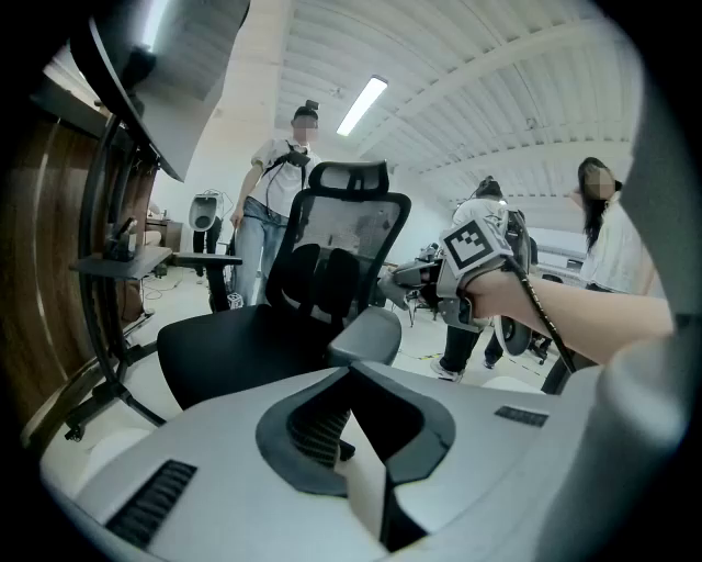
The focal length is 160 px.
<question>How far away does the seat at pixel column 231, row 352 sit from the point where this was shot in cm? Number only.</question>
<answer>32.4</answer>
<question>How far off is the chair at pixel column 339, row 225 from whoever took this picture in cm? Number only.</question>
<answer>58.2</answer>
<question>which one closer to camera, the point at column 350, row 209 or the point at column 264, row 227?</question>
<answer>point at column 350, row 209</answer>
